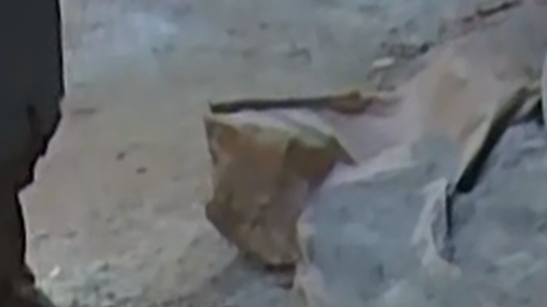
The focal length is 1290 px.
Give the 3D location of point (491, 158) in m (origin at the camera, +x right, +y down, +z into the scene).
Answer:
(0.241, 0.006, 1.418)

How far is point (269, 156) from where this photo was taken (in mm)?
1183

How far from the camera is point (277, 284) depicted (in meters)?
1.112

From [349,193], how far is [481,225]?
5.49 inches

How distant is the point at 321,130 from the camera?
4.525 feet

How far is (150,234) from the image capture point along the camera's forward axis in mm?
1504

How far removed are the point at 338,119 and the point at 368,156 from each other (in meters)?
0.055

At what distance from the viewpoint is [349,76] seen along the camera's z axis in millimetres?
2396

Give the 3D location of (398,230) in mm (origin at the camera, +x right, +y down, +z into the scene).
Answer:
(124, 76, 1274)

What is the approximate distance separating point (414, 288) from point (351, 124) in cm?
39.0

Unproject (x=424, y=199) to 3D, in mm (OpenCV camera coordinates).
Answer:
(157, 48, 1335)

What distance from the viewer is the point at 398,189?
4.495 ft

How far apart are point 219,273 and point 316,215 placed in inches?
4.95

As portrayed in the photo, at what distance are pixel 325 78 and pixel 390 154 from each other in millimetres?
903

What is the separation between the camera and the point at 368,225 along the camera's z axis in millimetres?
1266

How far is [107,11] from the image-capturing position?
7.838 feet

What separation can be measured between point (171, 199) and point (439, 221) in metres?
0.483

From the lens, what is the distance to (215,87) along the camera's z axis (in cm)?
216.7
